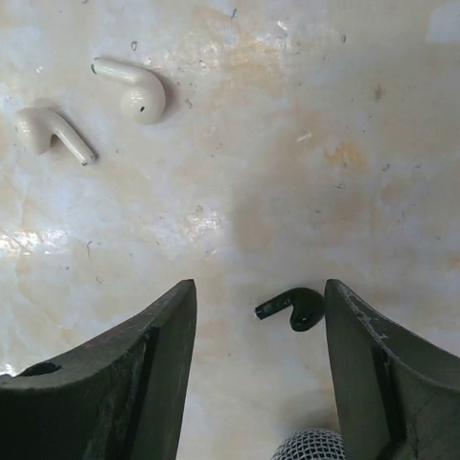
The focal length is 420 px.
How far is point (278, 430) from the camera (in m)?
0.208
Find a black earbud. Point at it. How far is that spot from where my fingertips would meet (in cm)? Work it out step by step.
Where the fingertips would meet: pixel (260, 290), depth ≈ 14.9 cm
Black earbud: pixel (300, 297), depth ≈ 17.7 cm
Forward = object depth - fingertip depth = 17.7 - 14.9 = 2.8 cm
Right of the fingertips ≈ 1.6 cm
Down from the fingertips ≈ 0.7 cm
Distance = √(forward² + right² + down²) = √(2.8² + 1.6² + 0.7²) = 3.3 cm
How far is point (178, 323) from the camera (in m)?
0.115
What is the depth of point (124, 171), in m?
0.171
